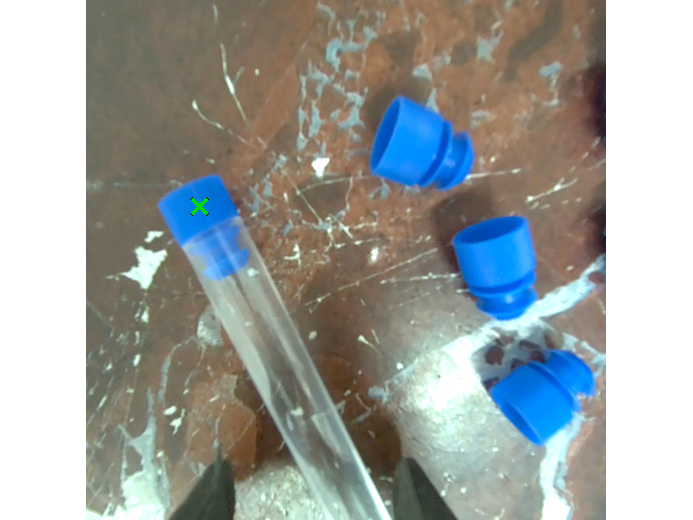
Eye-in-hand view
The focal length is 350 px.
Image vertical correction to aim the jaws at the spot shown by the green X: up
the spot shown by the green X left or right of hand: left
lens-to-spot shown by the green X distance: 7.8 cm
